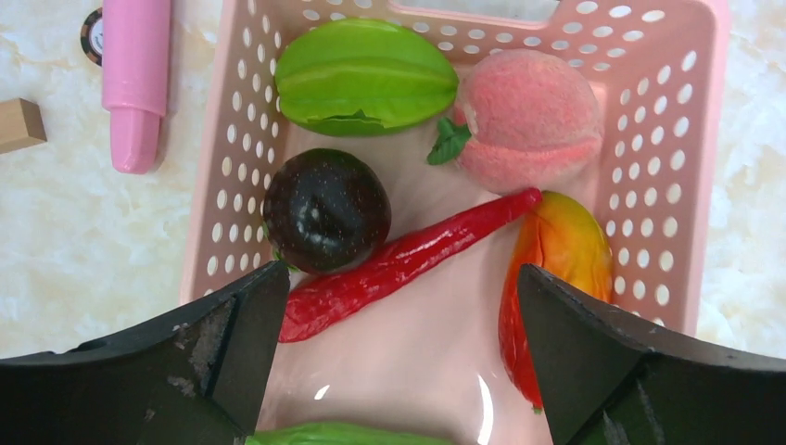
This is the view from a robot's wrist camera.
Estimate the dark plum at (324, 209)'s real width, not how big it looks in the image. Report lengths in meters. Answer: 0.061m
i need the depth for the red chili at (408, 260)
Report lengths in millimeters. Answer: The red chili at (408, 260) sits about 217mm away.
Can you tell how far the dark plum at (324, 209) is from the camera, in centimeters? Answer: Its depth is about 18.5cm.
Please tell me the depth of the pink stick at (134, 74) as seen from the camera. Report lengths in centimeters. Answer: Roughly 22.2cm from the viewpoint.
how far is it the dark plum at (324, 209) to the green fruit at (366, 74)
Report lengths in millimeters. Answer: roughly 72mm
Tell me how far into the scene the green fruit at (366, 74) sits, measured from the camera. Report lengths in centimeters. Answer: About 20.1cm from the camera.
